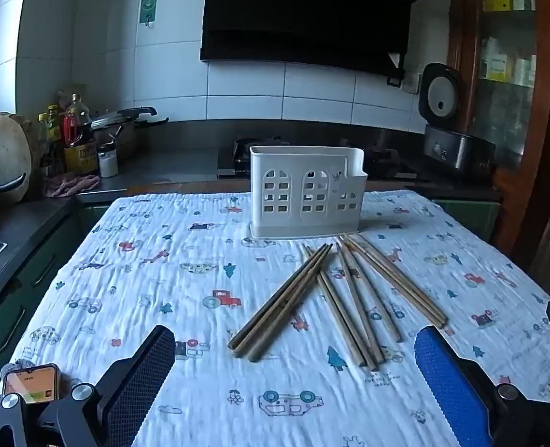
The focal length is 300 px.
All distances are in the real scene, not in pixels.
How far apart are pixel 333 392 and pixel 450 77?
4.728 feet

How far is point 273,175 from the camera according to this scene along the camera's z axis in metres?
0.456

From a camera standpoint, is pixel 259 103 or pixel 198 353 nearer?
pixel 198 353

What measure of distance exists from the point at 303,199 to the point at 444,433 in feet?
1.261

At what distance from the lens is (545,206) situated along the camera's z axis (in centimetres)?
90.6

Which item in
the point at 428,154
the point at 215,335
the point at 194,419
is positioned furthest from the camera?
the point at 428,154

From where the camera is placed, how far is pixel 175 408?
0.694ft

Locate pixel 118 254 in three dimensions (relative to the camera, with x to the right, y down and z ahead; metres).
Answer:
(-0.258, 0.046, 0.440)

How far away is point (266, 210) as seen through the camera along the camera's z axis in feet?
1.584

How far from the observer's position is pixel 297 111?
1.281m

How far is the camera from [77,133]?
2.684ft

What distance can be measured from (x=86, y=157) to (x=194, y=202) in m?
0.535

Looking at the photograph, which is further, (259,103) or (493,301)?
(259,103)

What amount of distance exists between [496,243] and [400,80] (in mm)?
895

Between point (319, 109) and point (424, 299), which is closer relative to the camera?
point (424, 299)

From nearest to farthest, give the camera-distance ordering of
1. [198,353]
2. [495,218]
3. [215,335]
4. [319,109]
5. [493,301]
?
[198,353] < [215,335] < [493,301] < [495,218] < [319,109]

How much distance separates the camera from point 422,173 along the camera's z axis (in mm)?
1069

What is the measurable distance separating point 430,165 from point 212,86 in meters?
1.031

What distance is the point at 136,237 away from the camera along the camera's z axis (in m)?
0.491

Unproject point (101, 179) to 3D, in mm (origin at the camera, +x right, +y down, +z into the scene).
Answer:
(-568, -151, 850)

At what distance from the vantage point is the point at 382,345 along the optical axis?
0.285 meters

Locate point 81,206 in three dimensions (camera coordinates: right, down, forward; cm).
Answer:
(-58.0, -6.0, 75.7)

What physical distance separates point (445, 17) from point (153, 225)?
1686 millimetres
